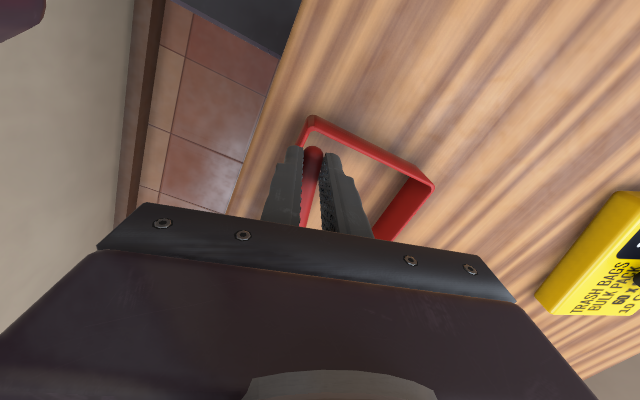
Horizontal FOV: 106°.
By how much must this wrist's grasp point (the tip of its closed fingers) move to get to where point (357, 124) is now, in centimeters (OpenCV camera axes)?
(5.6, -7.3, 14.1)

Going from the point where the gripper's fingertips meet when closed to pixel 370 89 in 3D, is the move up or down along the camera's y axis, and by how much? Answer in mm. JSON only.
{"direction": "up", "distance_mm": 110}

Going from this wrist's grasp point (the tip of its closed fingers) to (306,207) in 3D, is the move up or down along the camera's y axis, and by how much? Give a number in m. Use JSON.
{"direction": "down", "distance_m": 0.033}

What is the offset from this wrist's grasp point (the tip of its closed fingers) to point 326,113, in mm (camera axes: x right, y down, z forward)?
(15, -85, 132)

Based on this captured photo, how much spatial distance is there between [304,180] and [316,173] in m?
0.010

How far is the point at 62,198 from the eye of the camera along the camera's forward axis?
807mm

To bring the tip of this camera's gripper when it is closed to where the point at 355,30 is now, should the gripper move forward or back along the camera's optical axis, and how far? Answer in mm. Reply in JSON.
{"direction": "forward", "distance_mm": 88}

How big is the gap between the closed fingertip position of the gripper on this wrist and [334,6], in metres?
0.196

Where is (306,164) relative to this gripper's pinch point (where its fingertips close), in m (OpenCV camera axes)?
(-0.003, 0.001, -0.006)

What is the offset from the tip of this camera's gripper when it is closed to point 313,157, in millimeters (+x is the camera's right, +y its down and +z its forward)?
(2, -4, -9)

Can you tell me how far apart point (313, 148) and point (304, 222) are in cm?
6.3

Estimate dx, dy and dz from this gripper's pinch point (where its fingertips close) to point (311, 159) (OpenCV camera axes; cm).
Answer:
(0.0, -0.2, -0.8)

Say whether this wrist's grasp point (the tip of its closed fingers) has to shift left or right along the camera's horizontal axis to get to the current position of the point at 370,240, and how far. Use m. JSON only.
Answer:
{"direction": "right", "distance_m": 0.023}

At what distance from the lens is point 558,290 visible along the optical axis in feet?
1.536

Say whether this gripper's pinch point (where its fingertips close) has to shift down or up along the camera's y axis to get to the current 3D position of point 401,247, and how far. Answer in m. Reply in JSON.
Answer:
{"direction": "down", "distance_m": 0.042}

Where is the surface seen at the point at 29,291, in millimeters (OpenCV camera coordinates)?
(-980, 309, 827)

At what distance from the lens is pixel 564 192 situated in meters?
0.393

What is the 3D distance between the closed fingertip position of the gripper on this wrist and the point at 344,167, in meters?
0.178

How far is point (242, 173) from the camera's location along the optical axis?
1.166 feet
